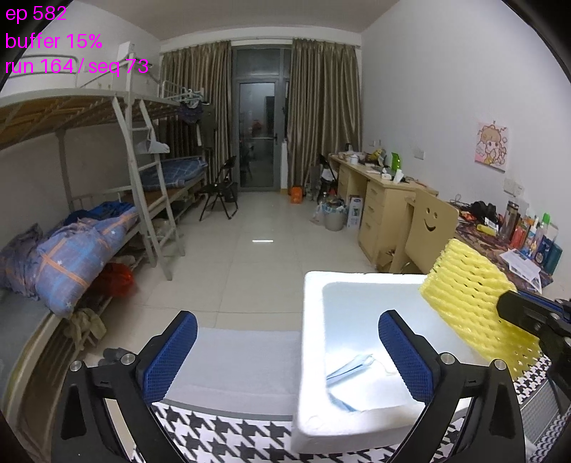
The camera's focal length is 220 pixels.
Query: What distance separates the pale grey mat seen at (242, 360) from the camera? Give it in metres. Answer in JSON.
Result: {"result_m": 0.30}
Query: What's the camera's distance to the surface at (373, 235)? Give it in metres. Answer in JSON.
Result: {"result_m": 1.83}
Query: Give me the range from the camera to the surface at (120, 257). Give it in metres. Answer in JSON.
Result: {"result_m": 1.53}
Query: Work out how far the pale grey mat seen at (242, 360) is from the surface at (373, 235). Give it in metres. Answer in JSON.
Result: {"result_m": 1.75}
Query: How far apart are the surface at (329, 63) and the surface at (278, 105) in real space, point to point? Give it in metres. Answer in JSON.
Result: {"result_m": 1.14}
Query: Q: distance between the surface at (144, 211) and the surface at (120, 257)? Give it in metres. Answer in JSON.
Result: {"result_m": 0.64}
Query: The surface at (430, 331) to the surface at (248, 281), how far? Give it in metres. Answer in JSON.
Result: {"result_m": 1.51}
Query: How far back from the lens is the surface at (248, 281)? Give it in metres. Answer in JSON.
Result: {"result_m": 1.64}
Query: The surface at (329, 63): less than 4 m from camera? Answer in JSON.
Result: {"result": true}
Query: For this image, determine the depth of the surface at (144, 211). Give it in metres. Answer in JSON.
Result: {"result_m": 1.29}
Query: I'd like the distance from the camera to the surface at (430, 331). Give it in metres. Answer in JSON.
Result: {"result_m": 0.21}
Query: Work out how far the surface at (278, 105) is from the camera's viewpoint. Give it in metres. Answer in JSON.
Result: {"result_m": 3.03}
